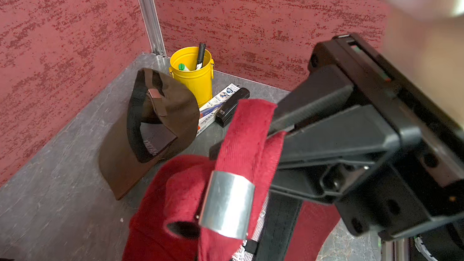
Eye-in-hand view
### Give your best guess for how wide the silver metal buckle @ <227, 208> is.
1.7 cm.

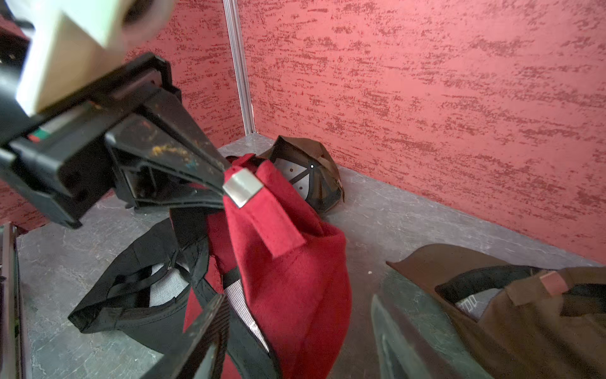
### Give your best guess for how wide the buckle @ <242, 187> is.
1.8 cm.

